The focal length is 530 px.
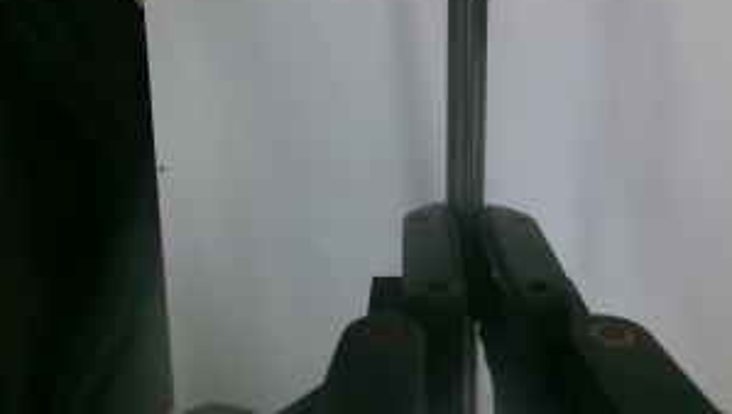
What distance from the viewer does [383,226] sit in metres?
0.18

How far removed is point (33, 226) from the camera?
0.24 meters

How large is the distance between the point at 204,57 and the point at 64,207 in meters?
0.11

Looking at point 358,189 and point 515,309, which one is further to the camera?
point 358,189

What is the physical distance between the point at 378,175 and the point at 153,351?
0.15 m

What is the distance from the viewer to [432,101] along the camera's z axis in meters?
0.18

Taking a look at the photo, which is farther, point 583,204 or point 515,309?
point 583,204

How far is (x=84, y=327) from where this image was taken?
0.25 m

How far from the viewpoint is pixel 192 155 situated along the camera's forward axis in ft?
0.64

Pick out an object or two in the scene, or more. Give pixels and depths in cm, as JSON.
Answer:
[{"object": "stick", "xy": [463, 72], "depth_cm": 8.6}]

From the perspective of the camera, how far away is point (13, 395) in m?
0.24

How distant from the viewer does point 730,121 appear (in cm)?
15.6

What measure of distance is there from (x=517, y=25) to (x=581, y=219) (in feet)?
0.22

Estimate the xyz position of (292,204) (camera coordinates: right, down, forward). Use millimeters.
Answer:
(-25, -1, 187)

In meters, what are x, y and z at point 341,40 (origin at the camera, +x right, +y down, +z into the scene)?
(-0.008, -0.057, 0.186)

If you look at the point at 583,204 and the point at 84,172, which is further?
the point at 84,172

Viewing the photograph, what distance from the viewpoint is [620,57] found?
165mm

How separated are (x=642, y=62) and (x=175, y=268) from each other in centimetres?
17.3
